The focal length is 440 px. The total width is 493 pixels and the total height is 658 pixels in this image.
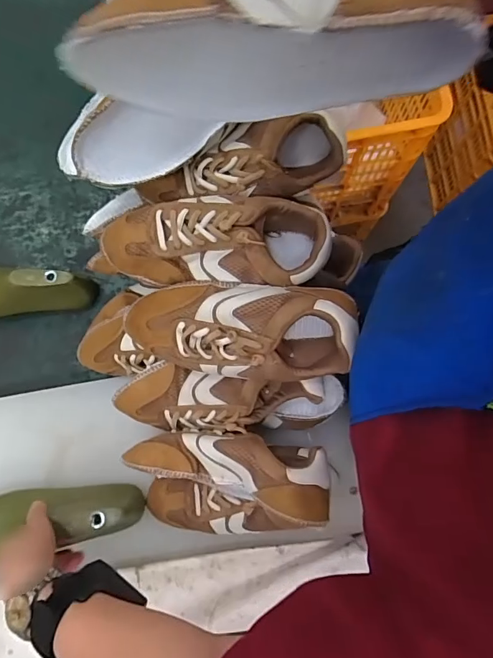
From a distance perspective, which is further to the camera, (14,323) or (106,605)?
(14,323)

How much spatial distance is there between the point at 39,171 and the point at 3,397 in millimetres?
354

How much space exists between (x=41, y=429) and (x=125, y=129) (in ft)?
1.26

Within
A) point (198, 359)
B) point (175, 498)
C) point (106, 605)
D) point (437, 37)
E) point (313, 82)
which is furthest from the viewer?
point (175, 498)

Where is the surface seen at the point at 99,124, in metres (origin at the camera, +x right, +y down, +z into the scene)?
(-0.123, -0.172, 0.367)

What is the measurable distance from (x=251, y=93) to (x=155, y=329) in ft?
0.76

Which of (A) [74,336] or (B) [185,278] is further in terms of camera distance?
(A) [74,336]

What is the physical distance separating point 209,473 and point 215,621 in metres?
0.20

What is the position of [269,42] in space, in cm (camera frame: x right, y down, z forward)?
(1.2, -15.4, 23.4)

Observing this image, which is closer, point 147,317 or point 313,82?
point 313,82

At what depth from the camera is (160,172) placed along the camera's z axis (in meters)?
0.41

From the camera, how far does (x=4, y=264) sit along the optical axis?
0.65m

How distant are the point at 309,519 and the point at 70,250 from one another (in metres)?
0.50

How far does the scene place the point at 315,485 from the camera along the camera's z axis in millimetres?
427

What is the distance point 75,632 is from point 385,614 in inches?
9.82

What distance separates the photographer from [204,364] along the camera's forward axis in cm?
43.2

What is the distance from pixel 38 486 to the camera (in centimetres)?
53.8

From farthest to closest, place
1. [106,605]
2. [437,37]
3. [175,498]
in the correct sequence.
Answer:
[175,498] → [106,605] → [437,37]

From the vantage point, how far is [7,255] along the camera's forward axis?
2.145 ft

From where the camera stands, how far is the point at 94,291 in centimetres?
62.3

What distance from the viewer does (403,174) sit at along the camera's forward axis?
95.6 cm

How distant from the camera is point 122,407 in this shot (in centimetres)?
48.9

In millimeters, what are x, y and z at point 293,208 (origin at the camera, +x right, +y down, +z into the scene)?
(46, -118, 427)
